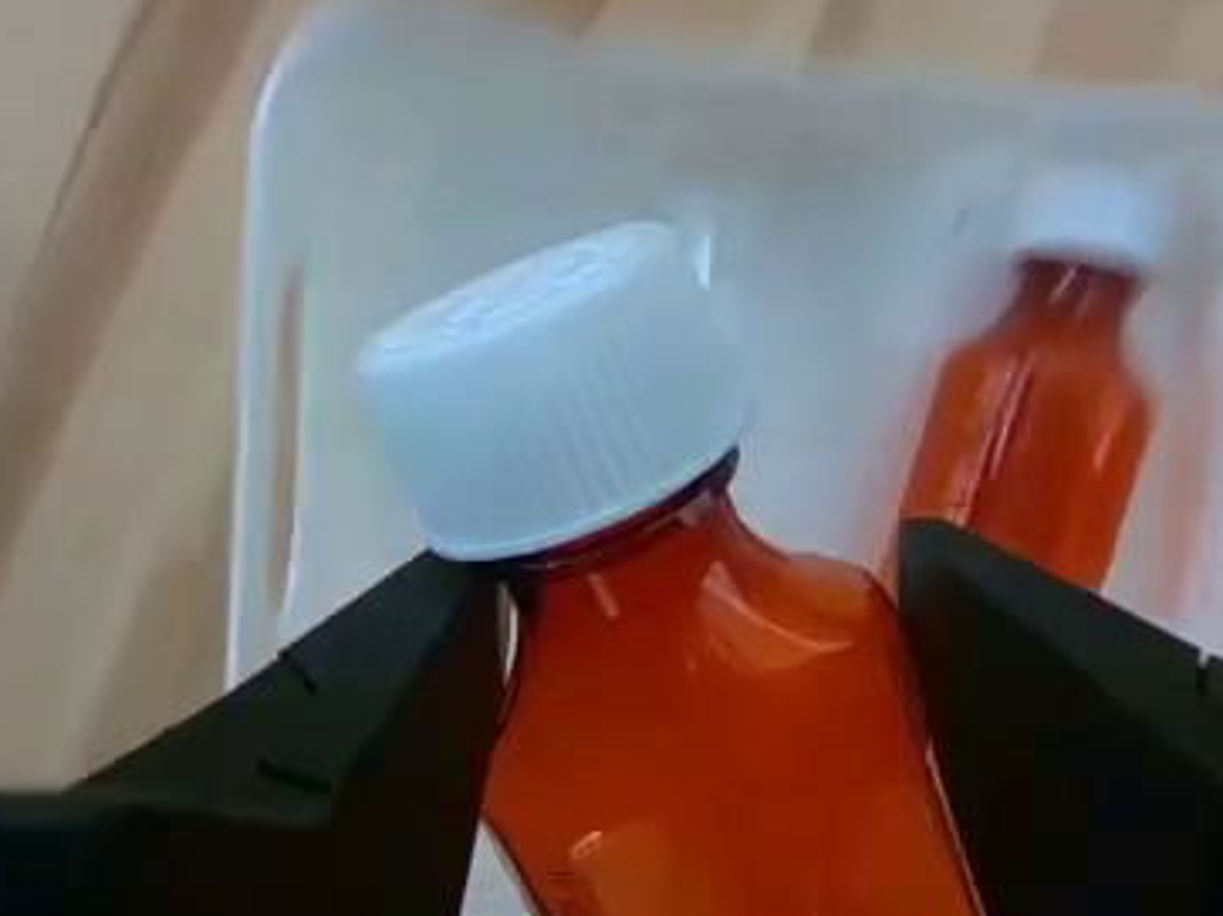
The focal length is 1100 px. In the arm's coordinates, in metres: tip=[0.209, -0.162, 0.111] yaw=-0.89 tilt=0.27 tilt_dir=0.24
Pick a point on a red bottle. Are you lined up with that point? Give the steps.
Red bottle: at (711, 714)
Where the gripper would land: (712, 559)
Offset right in the picture ≈ -0.004 m
Offset up in the picture ≈ -0.007 m
Picture right, in the arm's axes = (cos(yaw), sin(yaw)) = (cos(-0.89), sin(-0.89)) = (0.629, -0.777)
Picture up, in the arm's axes = (-sin(yaw), cos(yaw)) = (0.777, 0.629)
Move = offset right × picture right + offset up × picture up = -0.004 × (0.629, -0.777) + (-0.007) × (0.777, 0.629) = (-0.008, -0.001) m
New position = tip + move = (0.209, -0.162) + (-0.008, -0.001) = (0.201, -0.163) m
Distance to move = √((-0.008)² + (-0.001)²) = 0.008 m
Lined up (within 0.02 m)? 0.008 < 0.02, so yes
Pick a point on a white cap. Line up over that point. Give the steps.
White cap: at (552, 390)
Where the gripper would land: (712, 559)
Offset right in the picture ≈ -0.016 m
Offset up in the picture ≈ 0.020 m
Picture right, in the arm's axes = (cos(yaw), sin(yaw)) = (cos(-0.89), sin(-0.89)) = (0.629, -0.777)
Picture up, in the arm's axes = (-sin(yaw), cos(yaw)) = (0.777, 0.629)
Move = offset right × picture right + offset up × picture up = -0.016 × (0.629, -0.777) + 0.020 × (0.777, 0.629) = (0.005, 0.025) m
New position = tip + move = (0.209, -0.162) + (0.005, 0.025) = (0.214, -0.137) m
Distance to move = √(0.005² + 0.025²) = 0.025 m
Already lined up (within 0.02 m)? 0.025 ≥ 0.02, so no
